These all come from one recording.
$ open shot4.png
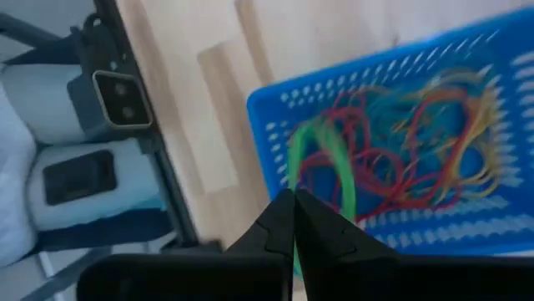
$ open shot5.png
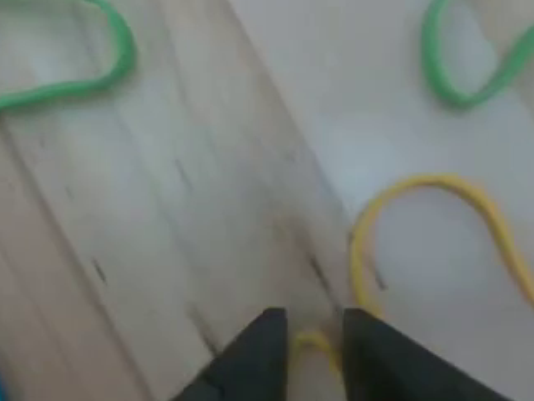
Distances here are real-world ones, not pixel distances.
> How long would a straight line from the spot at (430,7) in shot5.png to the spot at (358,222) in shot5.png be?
1.8 in
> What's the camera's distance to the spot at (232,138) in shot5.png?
4.3 in
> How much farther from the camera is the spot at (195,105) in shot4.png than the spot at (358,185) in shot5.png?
4.6 in
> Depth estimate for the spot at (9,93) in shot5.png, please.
4.3 in
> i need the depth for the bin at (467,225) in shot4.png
6.2 in
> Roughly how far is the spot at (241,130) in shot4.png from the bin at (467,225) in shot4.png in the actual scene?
6.4 in
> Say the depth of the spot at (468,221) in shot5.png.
4.3 in
